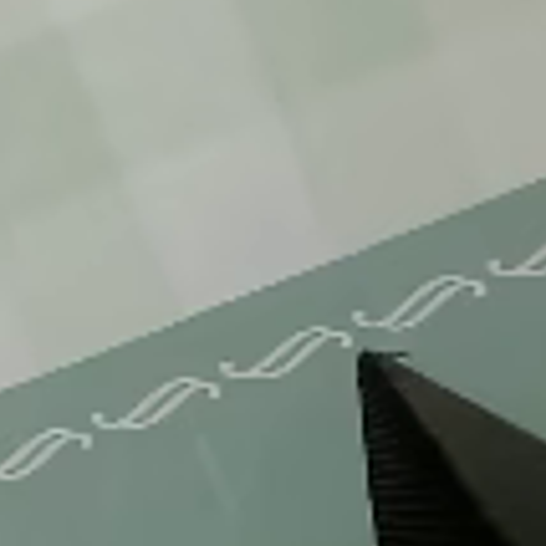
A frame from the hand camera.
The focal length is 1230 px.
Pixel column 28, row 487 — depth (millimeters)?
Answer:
It's about 313 millimeters away.
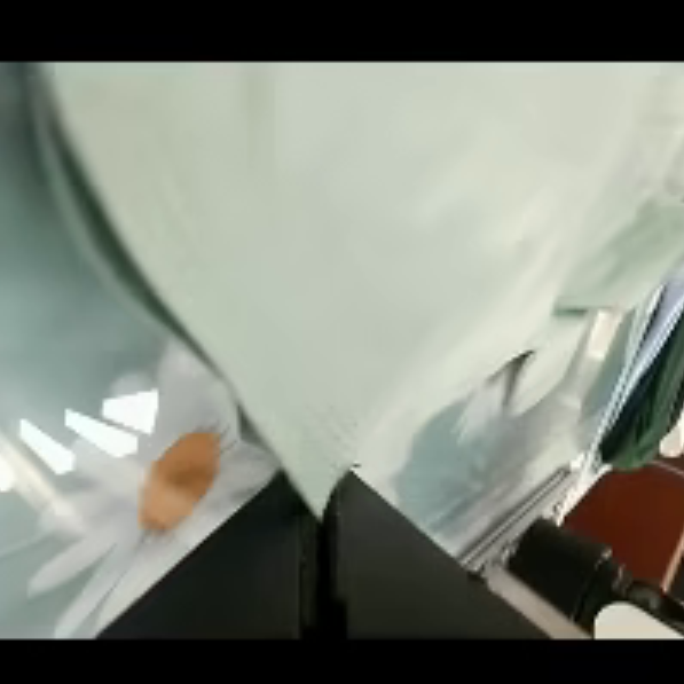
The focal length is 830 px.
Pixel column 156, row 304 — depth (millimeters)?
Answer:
It's about 242 millimeters away.
